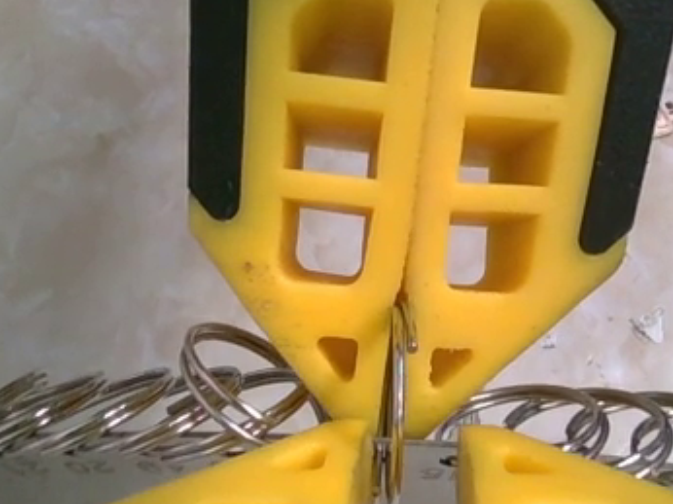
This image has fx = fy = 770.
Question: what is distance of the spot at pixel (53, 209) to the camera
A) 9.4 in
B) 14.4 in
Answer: B

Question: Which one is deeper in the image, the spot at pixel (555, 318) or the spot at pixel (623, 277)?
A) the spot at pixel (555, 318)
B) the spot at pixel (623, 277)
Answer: B

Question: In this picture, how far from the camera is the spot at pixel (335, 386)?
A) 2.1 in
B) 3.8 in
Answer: B

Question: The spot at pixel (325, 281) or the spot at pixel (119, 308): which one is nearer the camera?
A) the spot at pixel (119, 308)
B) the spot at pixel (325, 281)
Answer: B

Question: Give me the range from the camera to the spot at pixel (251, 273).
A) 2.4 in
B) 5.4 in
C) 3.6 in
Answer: C

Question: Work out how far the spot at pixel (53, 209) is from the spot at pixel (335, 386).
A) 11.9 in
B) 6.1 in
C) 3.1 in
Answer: A

